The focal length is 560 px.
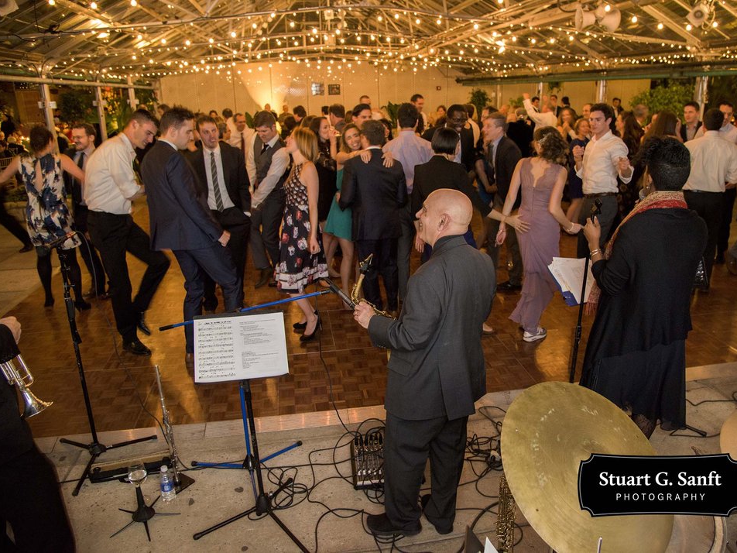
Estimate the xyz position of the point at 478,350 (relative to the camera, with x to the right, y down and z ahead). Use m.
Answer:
(0.48, 0.32, 2.43)

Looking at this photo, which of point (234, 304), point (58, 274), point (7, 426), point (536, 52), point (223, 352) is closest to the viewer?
point (7, 426)

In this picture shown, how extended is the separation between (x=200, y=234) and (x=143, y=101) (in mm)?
18377

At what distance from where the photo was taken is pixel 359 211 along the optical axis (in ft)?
15.2

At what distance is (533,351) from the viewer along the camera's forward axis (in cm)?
456

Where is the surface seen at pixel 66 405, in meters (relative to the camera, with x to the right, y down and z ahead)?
(-2.06, 0.88, 3.86)

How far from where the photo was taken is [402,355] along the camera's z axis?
2.36m

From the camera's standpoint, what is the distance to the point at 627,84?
60.1ft

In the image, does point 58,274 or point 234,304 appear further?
point 58,274

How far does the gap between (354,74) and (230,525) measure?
21677 millimetres

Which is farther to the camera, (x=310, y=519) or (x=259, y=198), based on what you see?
(x=259, y=198)

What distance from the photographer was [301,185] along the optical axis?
4474 mm

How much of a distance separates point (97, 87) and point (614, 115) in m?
13.1

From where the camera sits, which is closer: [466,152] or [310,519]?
[310,519]

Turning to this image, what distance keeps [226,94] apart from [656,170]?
2132 centimetres

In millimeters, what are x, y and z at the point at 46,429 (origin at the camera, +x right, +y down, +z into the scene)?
(-2045, 970, 3584)

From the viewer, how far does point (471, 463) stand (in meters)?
3.21

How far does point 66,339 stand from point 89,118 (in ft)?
33.2

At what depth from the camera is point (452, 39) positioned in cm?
1478

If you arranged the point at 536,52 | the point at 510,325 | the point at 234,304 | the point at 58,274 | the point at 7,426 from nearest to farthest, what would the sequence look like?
the point at 7,426 < the point at 234,304 < the point at 510,325 < the point at 58,274 < the point at 536,52

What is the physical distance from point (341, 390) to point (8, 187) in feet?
28.4

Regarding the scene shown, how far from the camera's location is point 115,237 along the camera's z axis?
4.59 metres

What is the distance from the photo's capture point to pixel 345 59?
71.4ft
